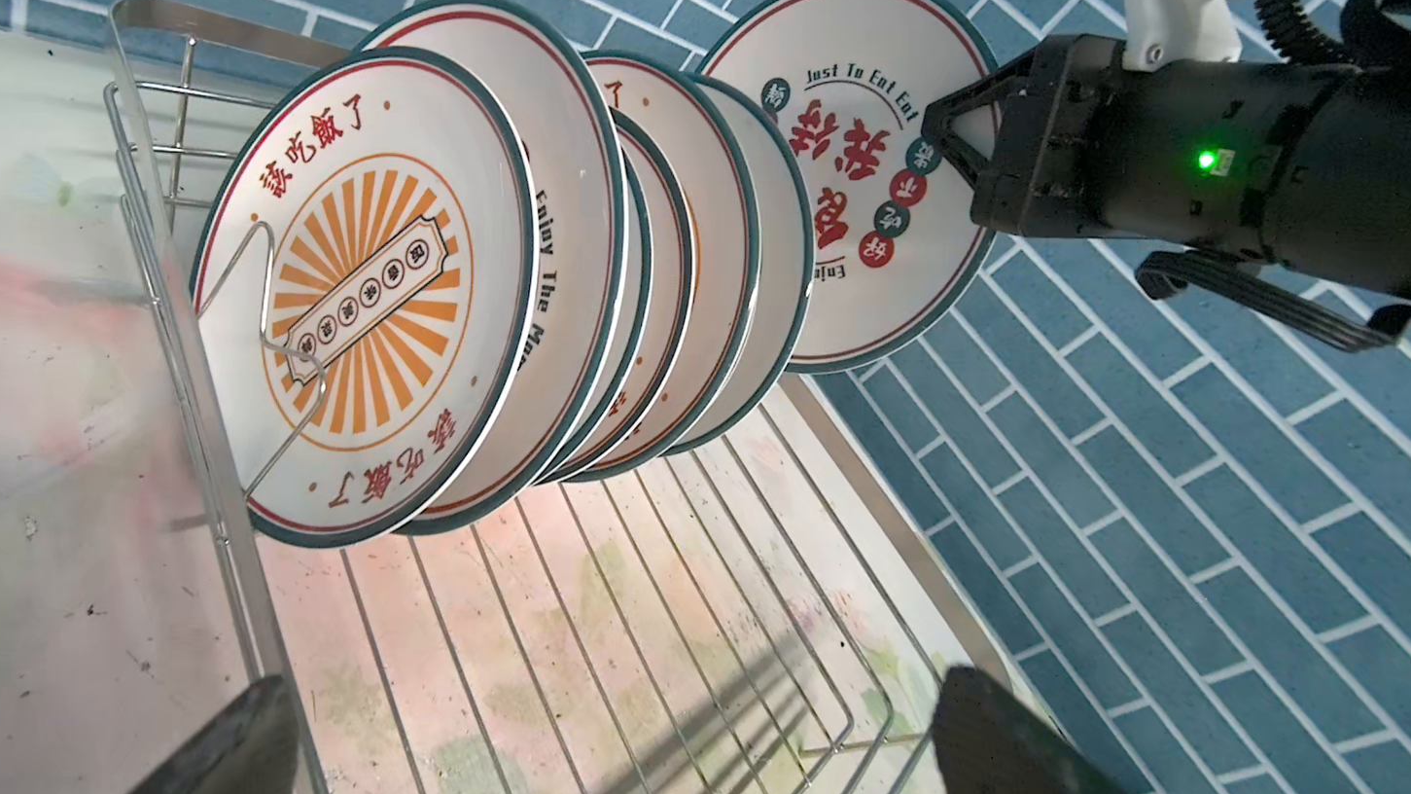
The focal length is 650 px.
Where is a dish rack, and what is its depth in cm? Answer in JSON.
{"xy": [649, 662], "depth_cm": 34.6}
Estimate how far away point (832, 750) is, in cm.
37.4
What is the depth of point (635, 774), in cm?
30.3
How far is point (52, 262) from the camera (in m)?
0.300
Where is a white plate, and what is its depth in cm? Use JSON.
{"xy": [382, 171], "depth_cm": 27.1}
